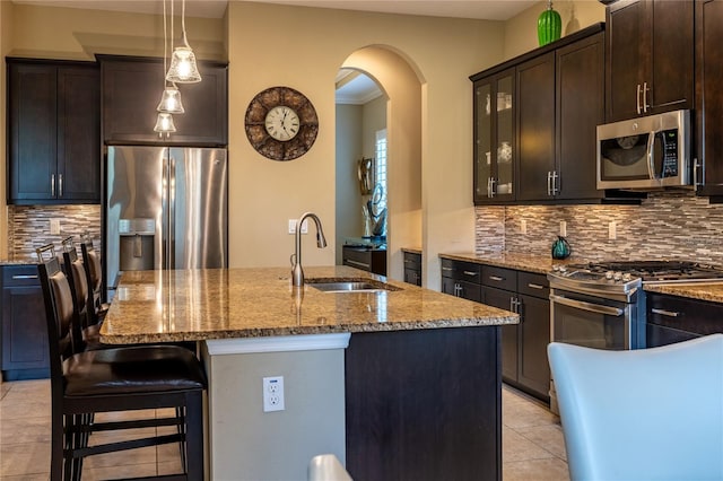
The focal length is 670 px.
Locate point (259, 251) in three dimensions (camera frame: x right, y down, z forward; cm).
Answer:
(-82, 9, 534)

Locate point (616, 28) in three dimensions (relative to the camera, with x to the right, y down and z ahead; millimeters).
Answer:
(1486, -1236, 3891)

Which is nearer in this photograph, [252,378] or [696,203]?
[252,378]

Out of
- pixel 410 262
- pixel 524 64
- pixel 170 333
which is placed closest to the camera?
pixel 170 333

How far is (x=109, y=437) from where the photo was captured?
3803 millimetres

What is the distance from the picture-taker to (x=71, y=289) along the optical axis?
3.01 meters

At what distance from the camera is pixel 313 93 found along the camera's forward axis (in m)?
5.43

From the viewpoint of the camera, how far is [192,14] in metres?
5.61

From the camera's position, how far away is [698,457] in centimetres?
136

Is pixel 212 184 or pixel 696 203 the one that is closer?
pixel 696 203

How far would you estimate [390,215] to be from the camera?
6359 millimetres

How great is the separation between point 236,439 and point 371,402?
0.46 metres

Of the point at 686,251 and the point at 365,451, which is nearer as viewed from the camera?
the point at 365,451

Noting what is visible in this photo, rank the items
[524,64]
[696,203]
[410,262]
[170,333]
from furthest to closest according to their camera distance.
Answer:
[410,262] > [524,64] > [696,203] > [170,333]

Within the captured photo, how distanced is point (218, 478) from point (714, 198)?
2.76m

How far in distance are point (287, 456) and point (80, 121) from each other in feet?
13.3

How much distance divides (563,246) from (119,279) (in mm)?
3059

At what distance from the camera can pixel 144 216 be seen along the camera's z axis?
16.3 ft

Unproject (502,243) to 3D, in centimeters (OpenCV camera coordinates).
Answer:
(125, 3, 594)

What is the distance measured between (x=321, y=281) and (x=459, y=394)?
5.04 ft

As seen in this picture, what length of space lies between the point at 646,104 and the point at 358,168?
6.34 meters

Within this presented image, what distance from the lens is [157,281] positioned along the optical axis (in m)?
3.48

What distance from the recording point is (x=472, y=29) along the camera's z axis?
5.81 meters
